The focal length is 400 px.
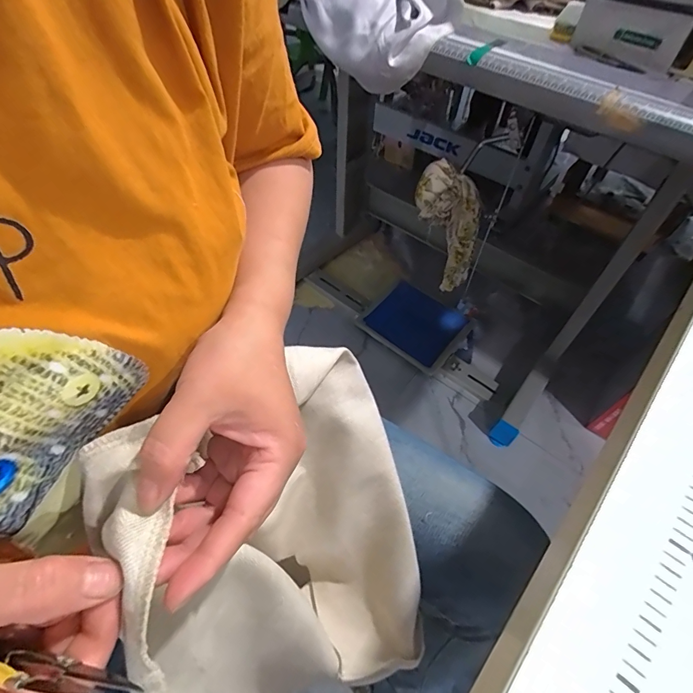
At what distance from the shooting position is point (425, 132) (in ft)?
5.268

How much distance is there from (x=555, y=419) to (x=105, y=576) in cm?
114.8

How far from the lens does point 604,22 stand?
577 mm

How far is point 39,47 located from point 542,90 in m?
0.593

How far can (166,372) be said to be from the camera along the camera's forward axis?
0.695ft

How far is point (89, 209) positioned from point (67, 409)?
0.278ft

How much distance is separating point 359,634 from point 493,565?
12.4cm

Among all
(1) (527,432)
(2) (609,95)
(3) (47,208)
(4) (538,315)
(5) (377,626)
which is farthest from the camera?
(4) (538,315)

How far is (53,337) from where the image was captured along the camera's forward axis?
163 mm

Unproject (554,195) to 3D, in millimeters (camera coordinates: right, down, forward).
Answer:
(911, -661, 1773)

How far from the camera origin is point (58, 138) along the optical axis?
0.149m

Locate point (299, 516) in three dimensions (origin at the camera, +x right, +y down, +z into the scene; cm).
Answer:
(-4.2, 15.1, 35.9)

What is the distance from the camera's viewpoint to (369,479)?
34.5 centimetres

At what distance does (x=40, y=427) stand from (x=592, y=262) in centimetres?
165.4

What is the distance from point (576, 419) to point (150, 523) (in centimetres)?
115.3

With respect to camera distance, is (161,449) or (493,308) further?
(493,308)

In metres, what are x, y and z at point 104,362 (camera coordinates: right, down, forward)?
(-0.108, 0.007, 0.180)

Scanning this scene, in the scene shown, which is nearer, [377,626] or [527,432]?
[377,626]

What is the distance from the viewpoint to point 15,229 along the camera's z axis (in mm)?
155

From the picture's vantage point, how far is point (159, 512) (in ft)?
0.601

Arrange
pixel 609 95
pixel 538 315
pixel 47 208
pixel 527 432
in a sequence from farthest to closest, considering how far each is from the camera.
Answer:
pixel 538 315
pixel 527 432
pixel 609 95
pixel 47 208

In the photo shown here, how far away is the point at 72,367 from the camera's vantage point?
170 millimetres

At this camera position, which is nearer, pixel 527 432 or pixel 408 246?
pixel 527 432
